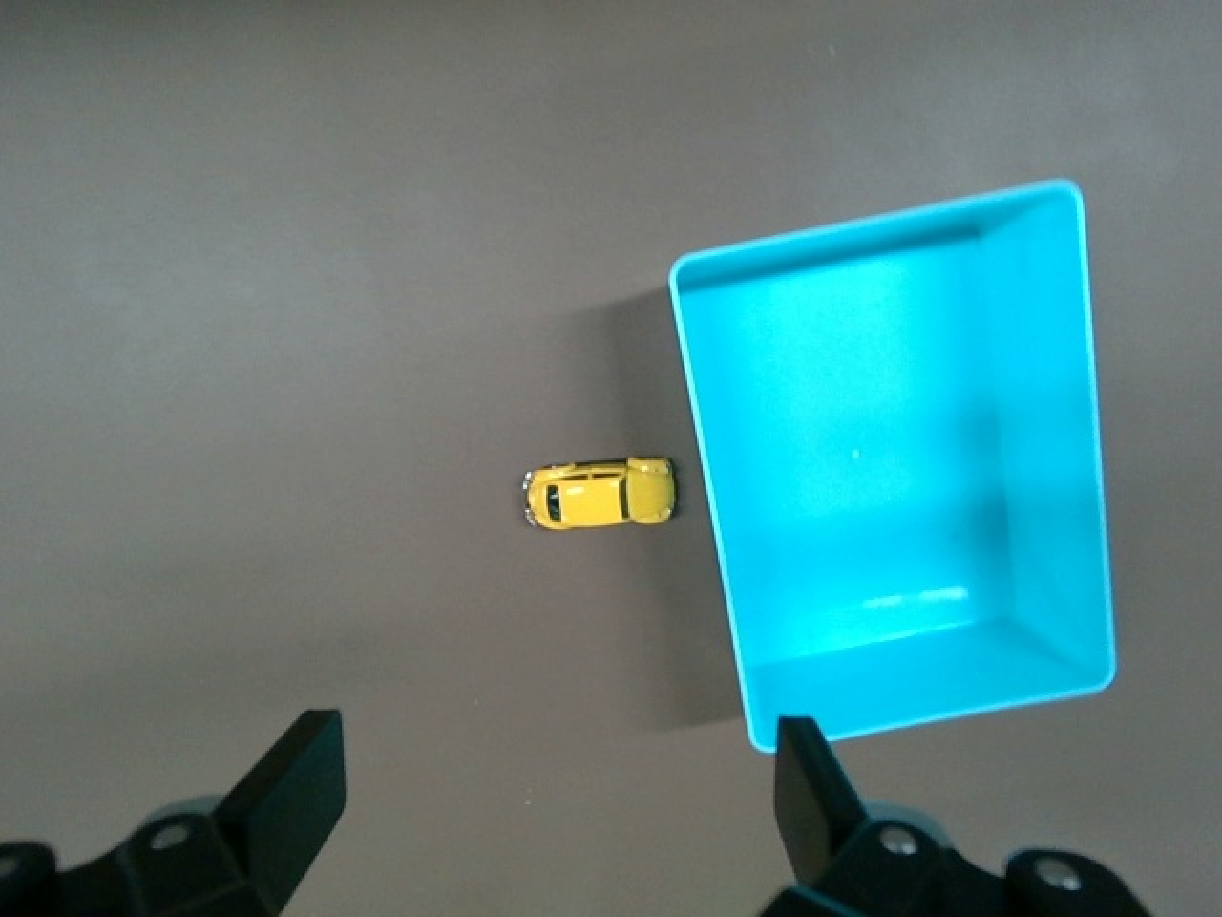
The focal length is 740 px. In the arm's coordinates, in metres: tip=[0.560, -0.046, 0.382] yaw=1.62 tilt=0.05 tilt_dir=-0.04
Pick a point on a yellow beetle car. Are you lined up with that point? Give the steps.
Yellow beetle car: at (600, 493)
Spot straight below the gripper: (598, 456)
Error right in the image ≈ 0.002 m
Error up in the image ≈ -0.022 m
Image right, in the arm's axes = (cos(yaw), sin(yaw)) = (cos(1.62), sin(1.62)) = (-0.049, 0.999)
Image up, in the arm's axes = (-sin(yaw), cos(yaw)) = (-0.999, -0.049)
Move = error right × image right + error up × image up = 0.002 × (-0.049, 0.999) + (-0.022) × (-0.999, -0.049) = (0.022, 0.003) m
Goal = tip + move = (0.560, -0.046) + (0.022, 0.003) = (0.582, -0.043) m
Length of the move = √(0.022² + 0.003²) = 0.022 m
Lined up (within 0.02 m)? 0.022 ≥ 0.02, so no
